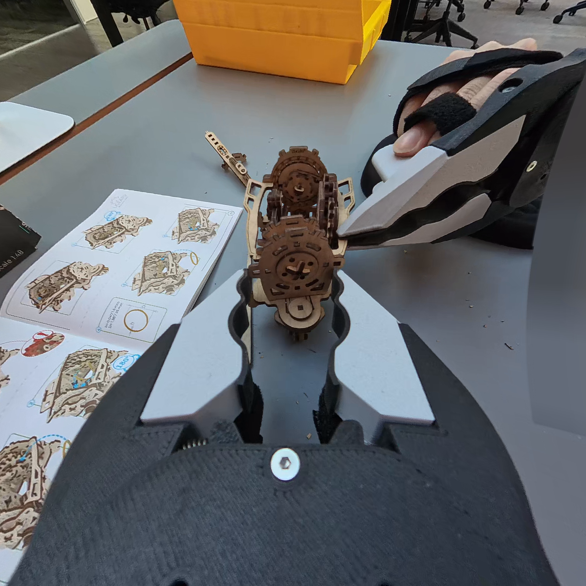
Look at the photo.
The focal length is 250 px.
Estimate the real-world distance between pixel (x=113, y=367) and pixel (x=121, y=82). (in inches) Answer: About 18.8 inches
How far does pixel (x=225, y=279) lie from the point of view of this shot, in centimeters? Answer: About 20.2 centimeters
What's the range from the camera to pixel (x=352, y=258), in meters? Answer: About 0.209 meters
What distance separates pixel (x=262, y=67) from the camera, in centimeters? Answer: About 39.1 centimeters
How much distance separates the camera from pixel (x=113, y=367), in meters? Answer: About 0.155 meters
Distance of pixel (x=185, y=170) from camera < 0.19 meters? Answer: No
